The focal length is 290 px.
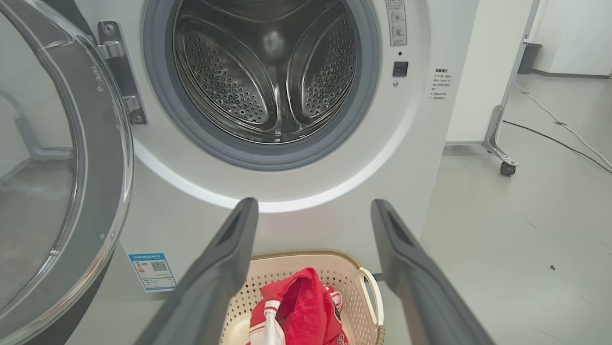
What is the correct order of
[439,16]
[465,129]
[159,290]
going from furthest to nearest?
[465,129] > [159,290] > [439,16]

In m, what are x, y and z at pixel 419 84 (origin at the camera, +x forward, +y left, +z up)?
(0.448, -0.181, 0.140)

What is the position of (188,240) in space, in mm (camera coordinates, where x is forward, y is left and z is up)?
(544, 222, -130)

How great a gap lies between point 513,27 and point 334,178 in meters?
0.999

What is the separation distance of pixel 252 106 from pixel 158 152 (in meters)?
0.180

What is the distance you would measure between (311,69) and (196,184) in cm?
29.5

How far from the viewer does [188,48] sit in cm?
49.3

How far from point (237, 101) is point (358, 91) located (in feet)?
0.725

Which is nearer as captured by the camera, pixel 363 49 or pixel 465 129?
pixel 363 49

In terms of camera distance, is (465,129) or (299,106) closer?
(299,106)

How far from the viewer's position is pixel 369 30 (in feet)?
1.371

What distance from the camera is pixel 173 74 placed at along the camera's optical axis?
0.461 metres

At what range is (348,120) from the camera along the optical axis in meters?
0.491

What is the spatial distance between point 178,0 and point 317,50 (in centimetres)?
22.2

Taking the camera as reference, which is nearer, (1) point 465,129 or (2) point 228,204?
(2) point 228,204

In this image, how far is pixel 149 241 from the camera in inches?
21.56

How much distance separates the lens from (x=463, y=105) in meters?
1.147

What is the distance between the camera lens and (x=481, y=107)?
1157 mm

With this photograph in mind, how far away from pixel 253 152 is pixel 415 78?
0.984 feet

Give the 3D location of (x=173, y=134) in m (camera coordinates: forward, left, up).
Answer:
(0.491, 0.224, 0.063)

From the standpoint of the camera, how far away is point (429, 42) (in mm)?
415

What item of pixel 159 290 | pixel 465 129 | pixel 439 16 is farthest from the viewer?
pixel 465 129

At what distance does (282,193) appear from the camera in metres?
0.548
